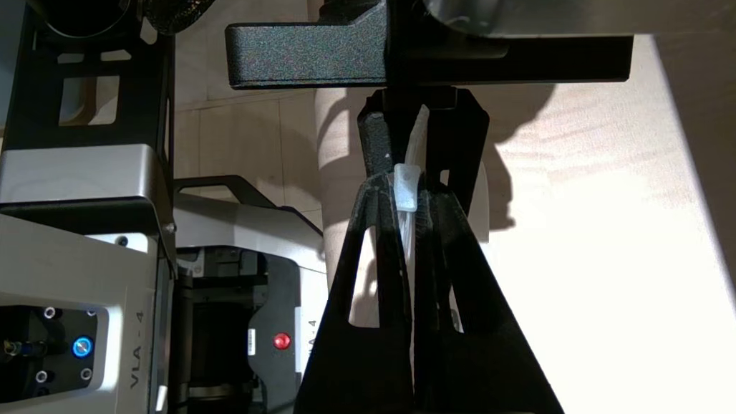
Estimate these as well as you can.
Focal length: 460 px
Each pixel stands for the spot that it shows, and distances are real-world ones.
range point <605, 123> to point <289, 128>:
97.7 centimeters
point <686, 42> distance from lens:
28.1 centimeters
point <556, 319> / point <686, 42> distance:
19.1 centimeters
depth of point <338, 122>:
28.7 centimeters
